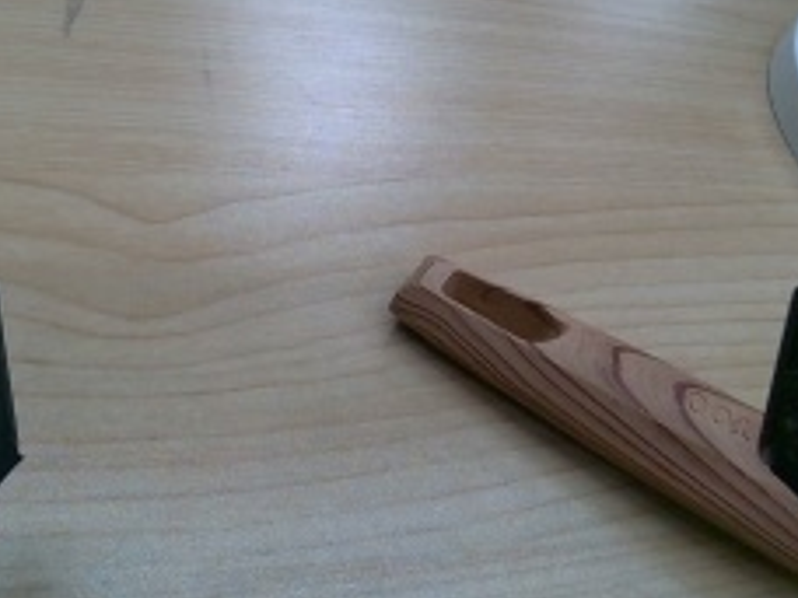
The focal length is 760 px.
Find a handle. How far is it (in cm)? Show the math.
Pixel: (677, 431)
Edge pixels: (672, 499), (732, 401)
Size in pixels = √((732 - 672)² + (499 - 401)²) = 115 px
True size ≈ 2.0 cm
Distance from the camera = focal length × true size / size in pixels = 760 × 2.0 / 115 = 13.2 cm
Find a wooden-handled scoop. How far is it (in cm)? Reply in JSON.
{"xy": [733, 452], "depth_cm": 12.5}
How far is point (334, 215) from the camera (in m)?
0.17
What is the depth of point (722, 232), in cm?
18.7
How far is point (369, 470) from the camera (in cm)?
13.0
